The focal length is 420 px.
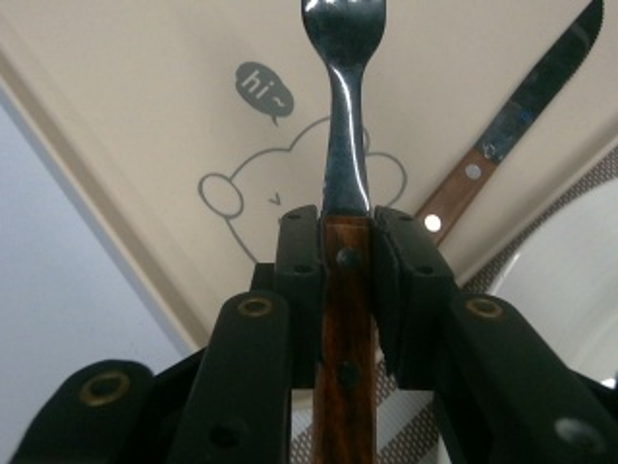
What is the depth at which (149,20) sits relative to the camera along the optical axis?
0.625 feet

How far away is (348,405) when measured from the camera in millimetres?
87

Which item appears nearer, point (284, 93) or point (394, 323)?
point (394, 323)

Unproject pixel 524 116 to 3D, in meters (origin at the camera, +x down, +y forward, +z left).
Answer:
(-0.047, 0.171, -0.089)

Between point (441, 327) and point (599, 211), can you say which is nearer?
point (441, 327)

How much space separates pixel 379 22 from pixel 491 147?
8.9 centimetres

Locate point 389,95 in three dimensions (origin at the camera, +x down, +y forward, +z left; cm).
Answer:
(-5.8, 17.8, -3.4)

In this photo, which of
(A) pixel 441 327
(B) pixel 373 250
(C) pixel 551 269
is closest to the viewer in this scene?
(A) pixel 441 327

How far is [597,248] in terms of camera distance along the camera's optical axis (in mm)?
131

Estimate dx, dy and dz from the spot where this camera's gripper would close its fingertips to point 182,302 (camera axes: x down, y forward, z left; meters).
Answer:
(0.020, 0.043, 0.056)

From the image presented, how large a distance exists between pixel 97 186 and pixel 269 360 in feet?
0.46

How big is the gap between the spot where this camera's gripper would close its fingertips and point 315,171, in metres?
0.07

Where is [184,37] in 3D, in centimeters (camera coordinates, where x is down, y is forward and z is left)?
(-8.7, 18.8, 5.6)

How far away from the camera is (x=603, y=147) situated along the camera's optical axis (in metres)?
0.16

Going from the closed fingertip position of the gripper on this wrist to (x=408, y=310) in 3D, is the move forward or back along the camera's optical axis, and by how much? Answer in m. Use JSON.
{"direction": "back", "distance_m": 0.039}

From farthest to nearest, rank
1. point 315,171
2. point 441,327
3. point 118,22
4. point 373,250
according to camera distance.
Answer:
1. point 118,22
2. point 315,171
3. point 373,250
4. point 441,327

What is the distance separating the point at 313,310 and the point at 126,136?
5.47 inches

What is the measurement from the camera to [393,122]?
0.17 m

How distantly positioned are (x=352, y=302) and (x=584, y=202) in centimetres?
9.2

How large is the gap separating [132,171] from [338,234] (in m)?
0.11

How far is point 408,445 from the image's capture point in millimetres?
146

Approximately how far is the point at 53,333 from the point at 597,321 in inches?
7.59

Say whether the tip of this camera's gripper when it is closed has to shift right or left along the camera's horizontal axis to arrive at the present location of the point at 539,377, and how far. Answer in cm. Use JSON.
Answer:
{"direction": "right", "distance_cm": 2.0}

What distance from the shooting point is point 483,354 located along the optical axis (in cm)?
5.9

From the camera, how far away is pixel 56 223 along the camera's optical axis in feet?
0.56

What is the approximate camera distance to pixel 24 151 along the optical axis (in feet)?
0.58
